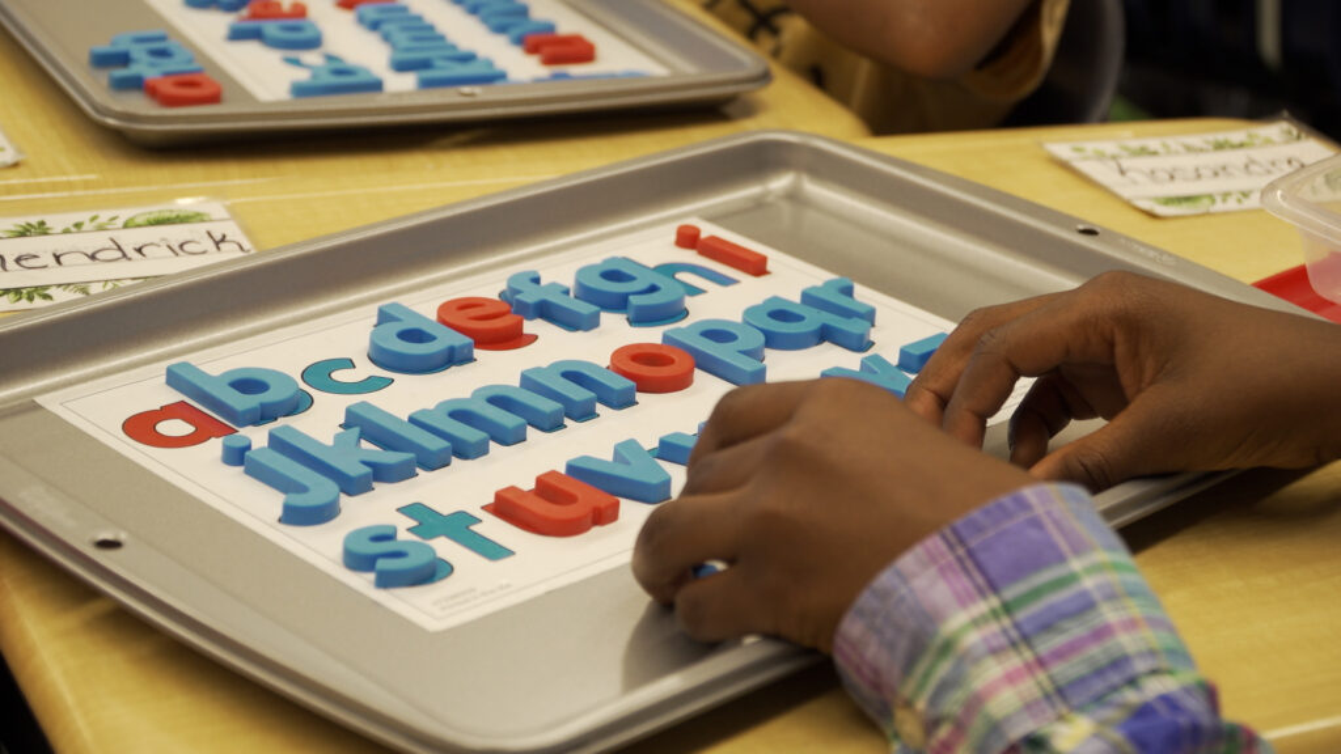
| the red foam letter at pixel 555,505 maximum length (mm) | 37 |
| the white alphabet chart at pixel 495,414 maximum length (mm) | 269 |
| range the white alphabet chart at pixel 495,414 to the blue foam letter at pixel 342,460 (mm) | 53 |
